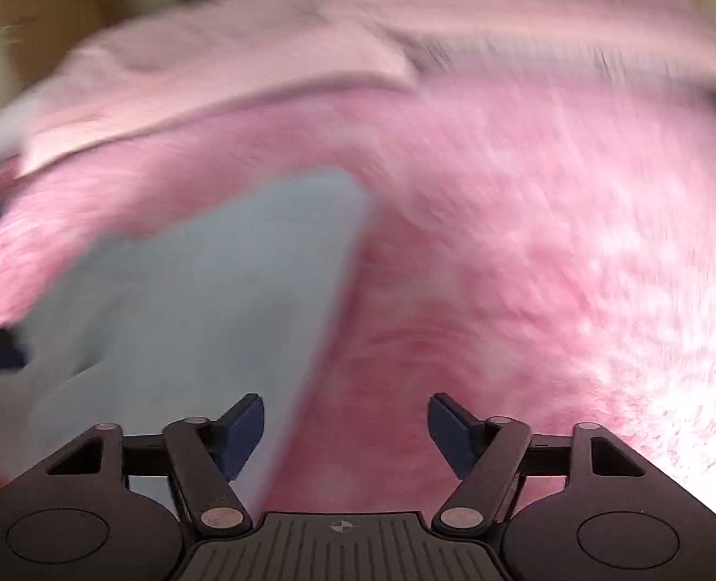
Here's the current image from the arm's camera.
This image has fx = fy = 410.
Query: By how much does the camera's distance to the spot at [537, 460] exceed its distance to the spot at [78, 529]? I need it in centimetres. Just the number.
Result: 4
Query: By how much does the camera's distance to the spot at [580, 65] exceed its distance to the spot at [380, 293]? I need it in centimetres. Just the number.
Result: 19
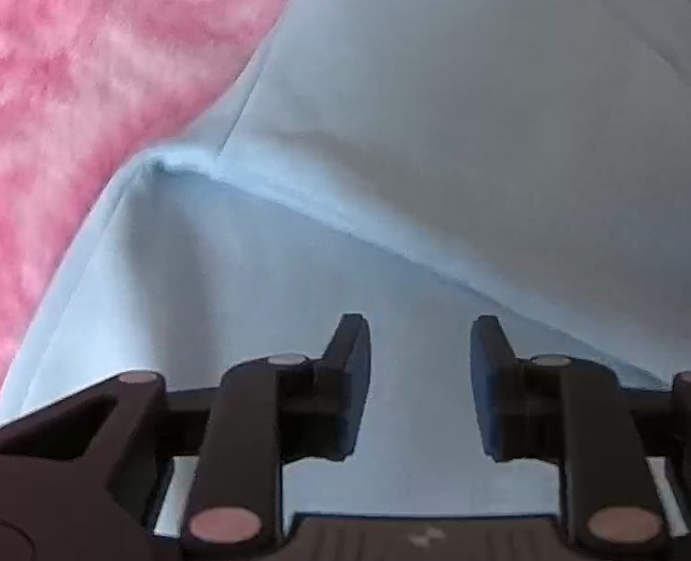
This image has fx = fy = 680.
Query: By how much does the camera's distance to the spot at [539, 121] exceed its distance to the spot at [226, 355]? I need it in centimetres. Just the number.
Result: 7
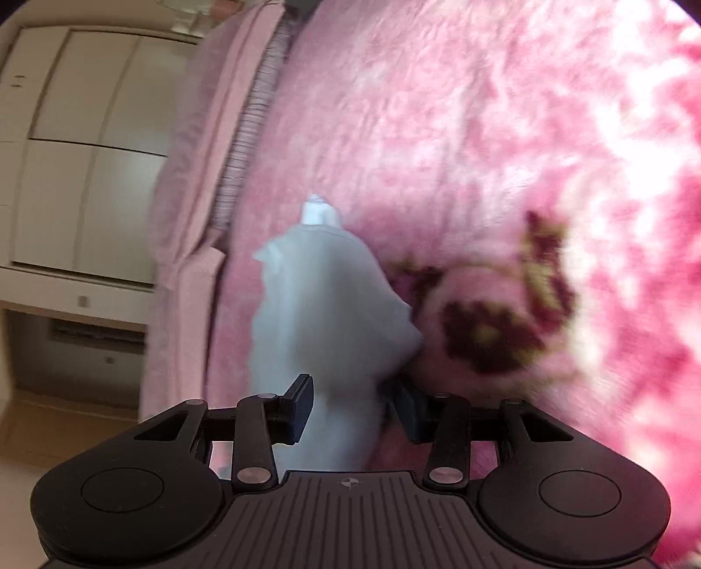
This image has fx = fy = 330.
Query: By how much does the camera's distance to the spot at [416, 113] exceed its distance to the spot at [580, 387]? I need it in centimetres. Just the number.
Result: 11
